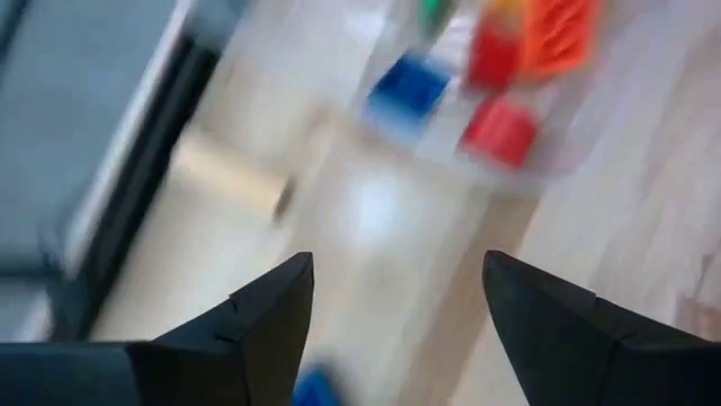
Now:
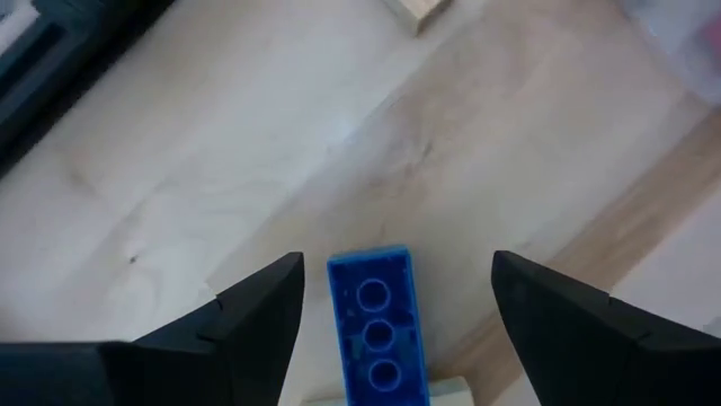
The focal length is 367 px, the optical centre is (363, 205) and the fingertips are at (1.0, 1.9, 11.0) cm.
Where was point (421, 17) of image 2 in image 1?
[273, 210]
